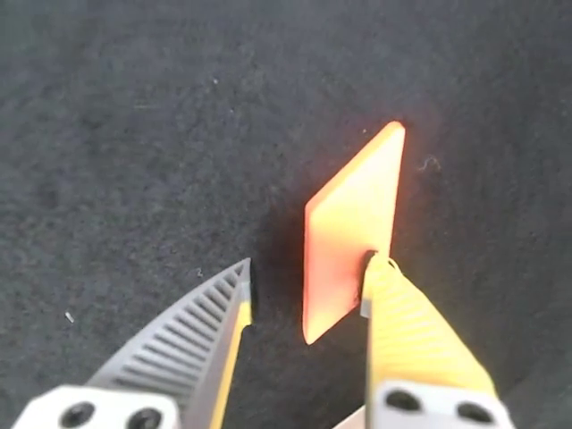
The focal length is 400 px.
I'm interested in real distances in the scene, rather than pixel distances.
I'm wondering how far point (500, 278) is from point (298, 34). No need to be exact. Don't use digits. Answer: Ten centimetres
Let me know the depth of point (298, 34). No need to be exact. Don't use digits. Answer: Eleven centimetres
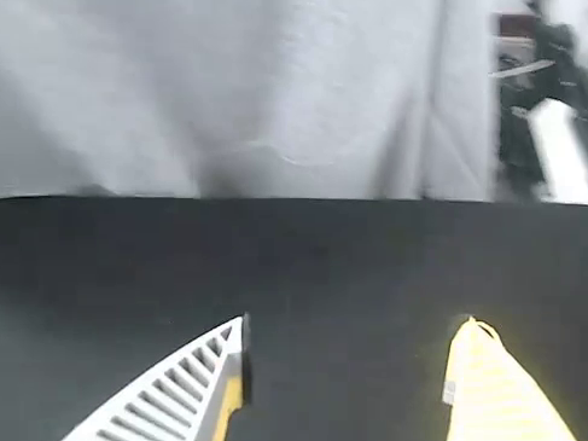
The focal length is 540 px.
I'm wondering how far point (412, 137) is from point (366, 367). No need to be exact. Don't use digits. Answer: Twenty centimetres
Let me know the depth of point (412, 137). No need to be exact. Don't use digits. Answer: Forty-seven centimetres
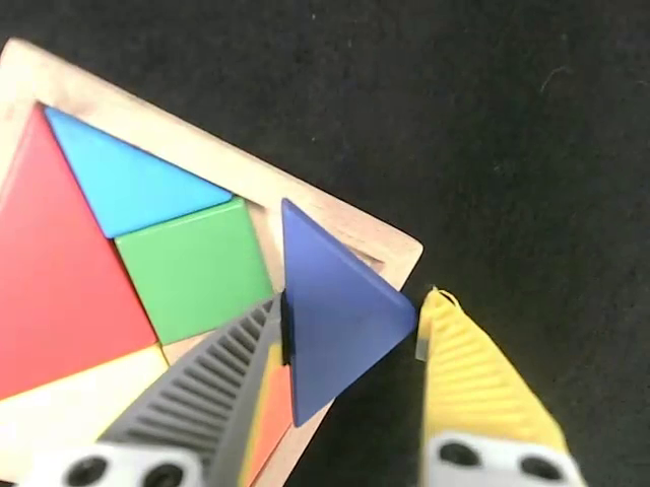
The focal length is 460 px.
I'm wondering how far point (308, 78) is from point (160, 238). No need to be exact. Don't use digits. Answer: Six centimetres
Let me know the depth of point (493, 65). No need to be exact. Don't use digits. Answer: Fifteen centimetres
